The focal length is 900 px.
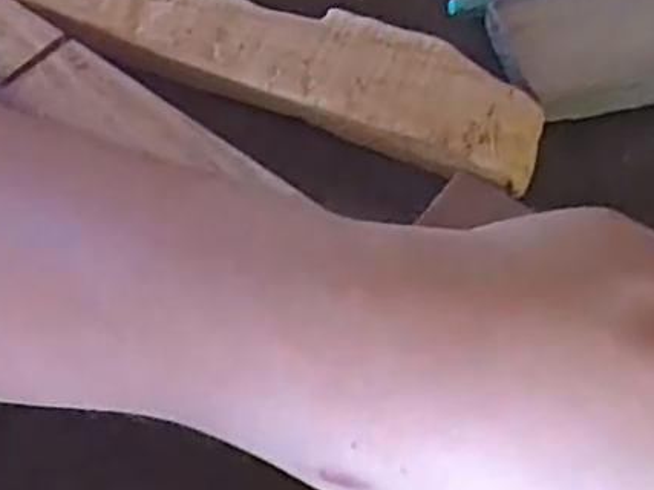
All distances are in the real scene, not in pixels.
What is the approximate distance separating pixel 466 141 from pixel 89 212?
0.134 m

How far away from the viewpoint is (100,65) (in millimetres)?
295

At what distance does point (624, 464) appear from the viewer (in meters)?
0.174

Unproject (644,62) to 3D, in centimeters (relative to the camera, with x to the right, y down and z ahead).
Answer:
(10.5, -6.1, 30.5)

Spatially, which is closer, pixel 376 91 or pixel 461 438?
pixel 461 438

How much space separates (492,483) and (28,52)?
212 millimetres

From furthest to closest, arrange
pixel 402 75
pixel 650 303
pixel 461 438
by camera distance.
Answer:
1. pixel 402 75
2. pixel 650 303
3. pixel 461 438

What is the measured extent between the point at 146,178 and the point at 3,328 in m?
0.047

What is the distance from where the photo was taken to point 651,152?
0.309 m

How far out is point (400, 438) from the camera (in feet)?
0.545

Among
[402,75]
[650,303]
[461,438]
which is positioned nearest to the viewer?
[461,438]

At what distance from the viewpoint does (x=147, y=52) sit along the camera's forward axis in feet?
1.017

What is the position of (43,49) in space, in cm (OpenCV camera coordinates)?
(-9.5, -6.5, 29.6)

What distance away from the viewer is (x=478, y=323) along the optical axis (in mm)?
172

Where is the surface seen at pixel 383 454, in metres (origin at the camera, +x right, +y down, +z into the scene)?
(0.010, 0.038, 0.167)

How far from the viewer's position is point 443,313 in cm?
17.2

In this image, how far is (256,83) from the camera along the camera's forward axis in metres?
0.302

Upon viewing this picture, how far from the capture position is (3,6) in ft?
1.002

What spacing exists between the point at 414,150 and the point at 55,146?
12.1cm

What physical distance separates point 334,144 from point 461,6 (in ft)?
0.252

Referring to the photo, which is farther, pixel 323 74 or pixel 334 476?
pixel 323 74

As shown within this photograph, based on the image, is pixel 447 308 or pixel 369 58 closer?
pixel 447 308

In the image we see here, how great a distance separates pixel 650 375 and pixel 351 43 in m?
0.166
